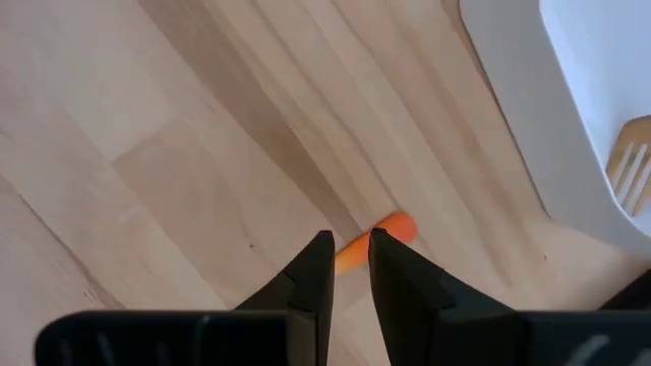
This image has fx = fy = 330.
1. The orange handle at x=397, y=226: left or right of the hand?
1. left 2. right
2.
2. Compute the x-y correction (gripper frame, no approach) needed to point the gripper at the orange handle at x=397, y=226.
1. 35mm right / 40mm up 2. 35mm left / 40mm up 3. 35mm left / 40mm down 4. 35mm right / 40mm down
4.
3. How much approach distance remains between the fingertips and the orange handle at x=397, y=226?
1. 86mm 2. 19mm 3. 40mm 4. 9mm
1.
